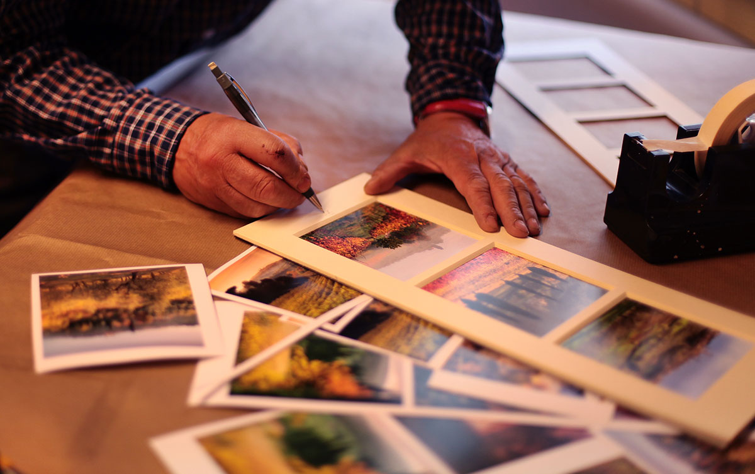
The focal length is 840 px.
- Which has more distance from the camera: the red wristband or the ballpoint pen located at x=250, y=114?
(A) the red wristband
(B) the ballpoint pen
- (A) the red wristband
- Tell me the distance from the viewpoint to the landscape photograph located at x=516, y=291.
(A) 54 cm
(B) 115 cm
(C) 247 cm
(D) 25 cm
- (A) 54 cm
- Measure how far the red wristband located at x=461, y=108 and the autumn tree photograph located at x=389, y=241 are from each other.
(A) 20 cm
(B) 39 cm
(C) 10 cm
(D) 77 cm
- (A) 20 cm
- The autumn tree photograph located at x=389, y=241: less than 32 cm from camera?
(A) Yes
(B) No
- (B) No
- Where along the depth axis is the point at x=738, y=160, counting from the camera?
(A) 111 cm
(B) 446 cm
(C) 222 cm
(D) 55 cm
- (D) 55 cm
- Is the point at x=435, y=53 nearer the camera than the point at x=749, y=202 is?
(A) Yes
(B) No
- (B) No
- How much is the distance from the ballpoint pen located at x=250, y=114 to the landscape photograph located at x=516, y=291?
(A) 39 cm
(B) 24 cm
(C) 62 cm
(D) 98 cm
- (B) 24 cm
